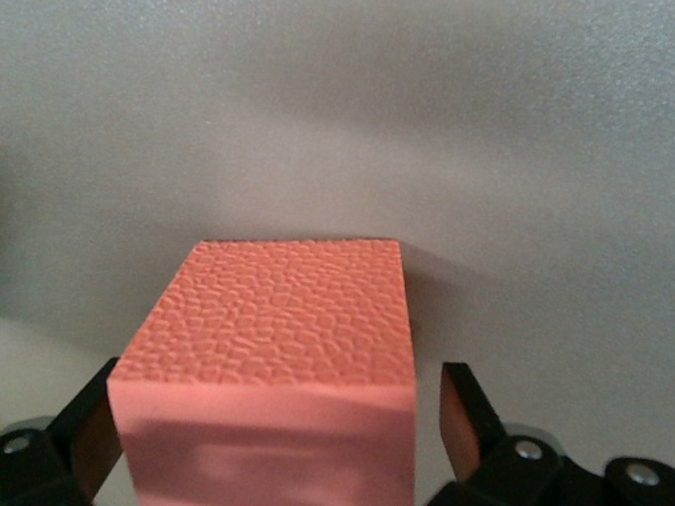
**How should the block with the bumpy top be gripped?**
Gently, by its opposite sides

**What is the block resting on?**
A plain grey surface

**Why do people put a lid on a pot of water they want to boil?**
A lid keeps heat in, so the water boils sooner.

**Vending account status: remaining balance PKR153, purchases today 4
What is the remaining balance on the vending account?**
The remaining balance is PKR153.

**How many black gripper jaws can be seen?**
There are two black gripper jaws in view.

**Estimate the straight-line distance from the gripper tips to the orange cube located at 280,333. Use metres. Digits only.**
0.062

